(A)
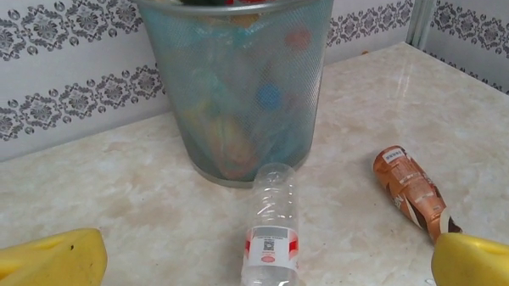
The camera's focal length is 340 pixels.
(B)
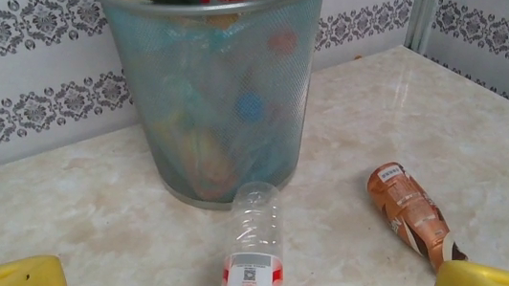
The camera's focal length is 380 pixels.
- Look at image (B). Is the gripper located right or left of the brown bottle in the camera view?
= left
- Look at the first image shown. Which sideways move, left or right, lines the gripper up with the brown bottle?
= right
